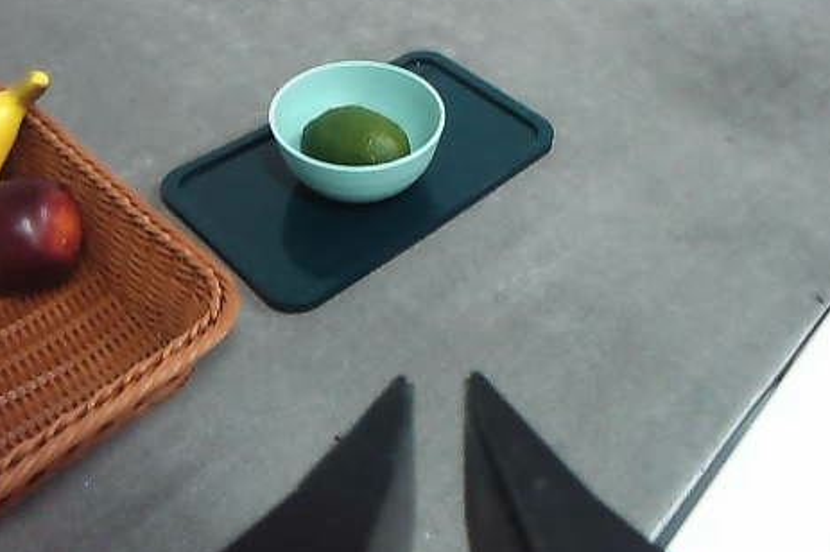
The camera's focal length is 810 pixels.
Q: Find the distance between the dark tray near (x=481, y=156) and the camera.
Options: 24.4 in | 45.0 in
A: 24.4 in
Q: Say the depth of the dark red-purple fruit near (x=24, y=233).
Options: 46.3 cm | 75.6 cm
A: 46.3 cm
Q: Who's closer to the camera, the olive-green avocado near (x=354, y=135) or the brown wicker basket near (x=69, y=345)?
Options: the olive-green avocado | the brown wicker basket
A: the brown wicker basket
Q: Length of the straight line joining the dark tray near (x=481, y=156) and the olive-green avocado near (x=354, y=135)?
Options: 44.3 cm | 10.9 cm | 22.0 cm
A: 10.9 cm
